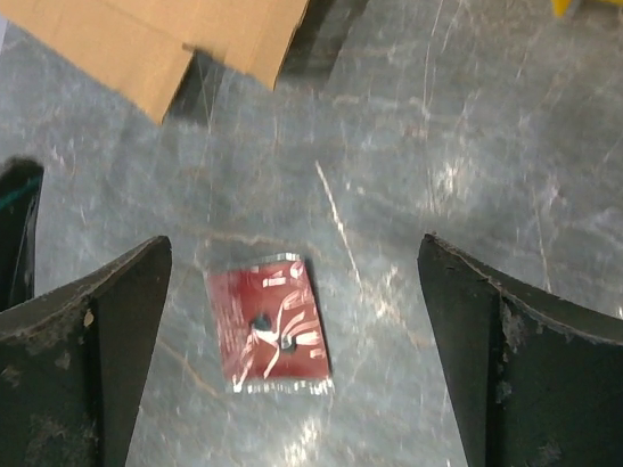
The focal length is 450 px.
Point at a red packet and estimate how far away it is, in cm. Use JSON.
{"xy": [262, 302], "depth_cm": 23.6}
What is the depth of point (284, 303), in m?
0.228
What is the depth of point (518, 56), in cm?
16.9
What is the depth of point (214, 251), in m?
0.258
